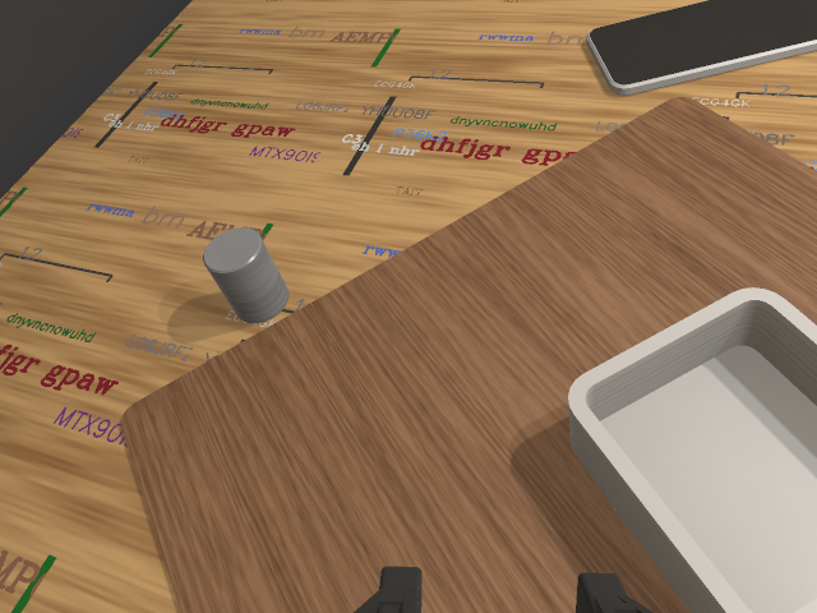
Query: What planar nudge makes the fingers point straight at the phone? Answer in a sentence.
Result: I'd say 6.5 in right and 7.6 in up.
Query: Report fingertip-to-cylinder range. Tell me briefly.
Result: About 9.7 in from the cylinder.
Query: How far is the surface at (61, 372) from the end of the gripper fingers? Tell me briefly.
Result: Estimated at 13.1 in.
Query: Please report the distance between the fingertips and the tray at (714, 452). Tell me briefly.
Result: roughly 6.6 in
Query: Compute the lateral displacement of the surface at (723, 502) from the center of the fingertips. Answer in a sentence.
Result: I'd say 4.0 in right.
Query: After going 30 in forward, am I still short of the phone?
Result: Nope
